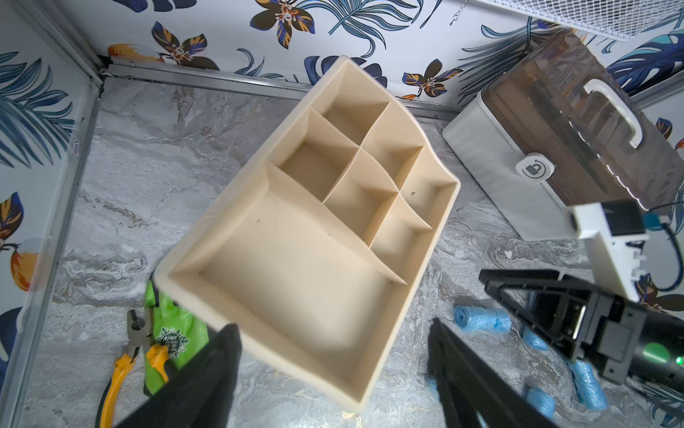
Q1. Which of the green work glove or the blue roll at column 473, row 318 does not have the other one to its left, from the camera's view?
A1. The green work glove.

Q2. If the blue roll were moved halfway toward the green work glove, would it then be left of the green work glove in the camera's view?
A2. No.

